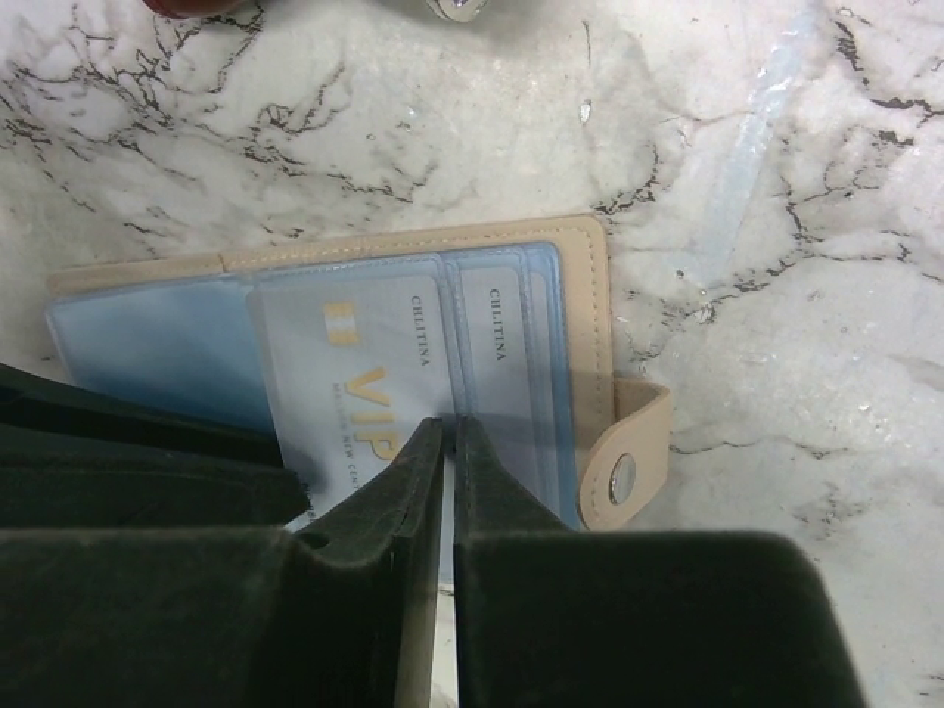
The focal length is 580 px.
How far does the hand have to reach forward to get level with the whitish credit card at (359, 368)?

1.5cm

How far is the whitish credit card at (359, 368) laterally from where the fingertips are?
1) 2.4cm left 2) 2.4cm right

1

